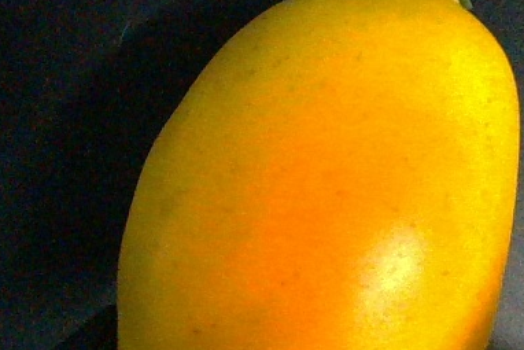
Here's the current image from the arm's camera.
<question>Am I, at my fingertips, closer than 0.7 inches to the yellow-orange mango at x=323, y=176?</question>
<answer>No</answer>
